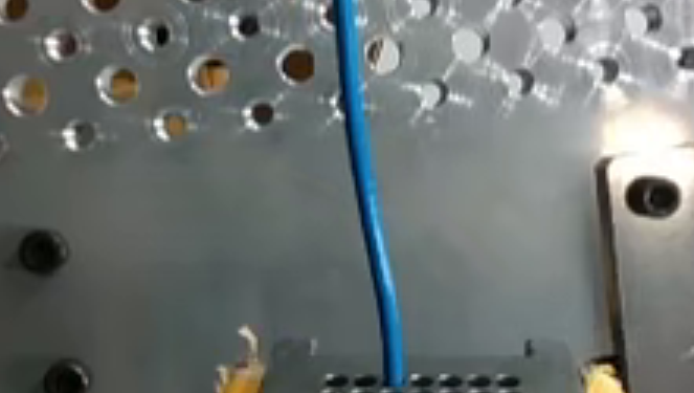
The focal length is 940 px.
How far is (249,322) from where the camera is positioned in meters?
0.220

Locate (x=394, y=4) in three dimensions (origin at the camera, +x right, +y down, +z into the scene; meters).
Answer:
(0.011, -0.043, 0.216)

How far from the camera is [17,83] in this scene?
0.710 feet

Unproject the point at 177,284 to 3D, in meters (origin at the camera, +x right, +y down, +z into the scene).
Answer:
(-0.039, 0.020, 0.219)

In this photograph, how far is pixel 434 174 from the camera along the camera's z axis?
0.219 meters

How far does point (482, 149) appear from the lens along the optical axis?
0.219 metres

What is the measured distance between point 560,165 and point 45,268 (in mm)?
119

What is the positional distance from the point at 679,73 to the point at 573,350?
2.72 inches

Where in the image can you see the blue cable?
[365,187]

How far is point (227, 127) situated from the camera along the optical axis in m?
0.218

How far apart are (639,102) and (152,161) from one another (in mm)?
112

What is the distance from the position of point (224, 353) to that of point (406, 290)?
4.5cm

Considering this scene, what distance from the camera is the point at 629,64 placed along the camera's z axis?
8.58 inches

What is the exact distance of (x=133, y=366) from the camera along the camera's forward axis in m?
0.220

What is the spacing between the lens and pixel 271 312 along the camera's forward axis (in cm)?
22.0
